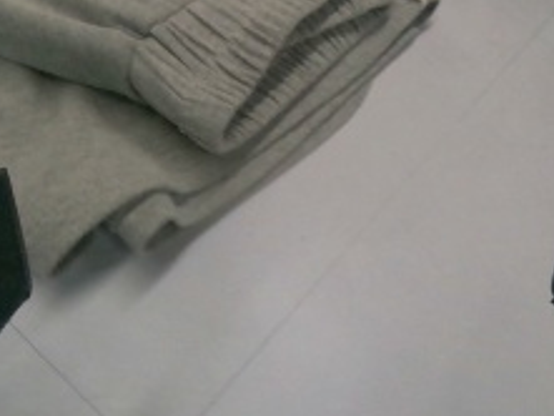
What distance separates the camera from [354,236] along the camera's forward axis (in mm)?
225

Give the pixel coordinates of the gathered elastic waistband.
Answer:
(246, 56)

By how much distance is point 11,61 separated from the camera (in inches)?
8.35

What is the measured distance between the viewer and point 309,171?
0.235m

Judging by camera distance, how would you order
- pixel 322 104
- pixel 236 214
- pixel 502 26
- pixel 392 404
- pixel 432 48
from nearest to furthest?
pixel 392 404 < pixel 236 214 < pixel 322 104 < pixel 432 48 < pixel 502 26

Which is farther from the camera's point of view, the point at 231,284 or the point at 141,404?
the point at 231,284

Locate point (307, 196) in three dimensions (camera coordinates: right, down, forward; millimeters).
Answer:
(12, -4, 228)

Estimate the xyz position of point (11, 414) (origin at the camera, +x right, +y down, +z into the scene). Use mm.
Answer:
(-82, 64, 161)

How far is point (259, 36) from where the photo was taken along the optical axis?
216mm

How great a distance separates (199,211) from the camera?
205 millimetres

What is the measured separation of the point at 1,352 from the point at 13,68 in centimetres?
11.0

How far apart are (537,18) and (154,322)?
0.284m

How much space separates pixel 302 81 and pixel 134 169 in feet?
0.288

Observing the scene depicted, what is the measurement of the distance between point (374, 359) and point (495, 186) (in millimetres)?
108

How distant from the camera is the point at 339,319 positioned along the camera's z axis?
20.5cm

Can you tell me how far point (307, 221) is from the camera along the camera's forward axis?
0.730ft

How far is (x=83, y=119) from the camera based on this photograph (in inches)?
7.89

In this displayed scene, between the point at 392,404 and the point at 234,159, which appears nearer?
the point at 392,404
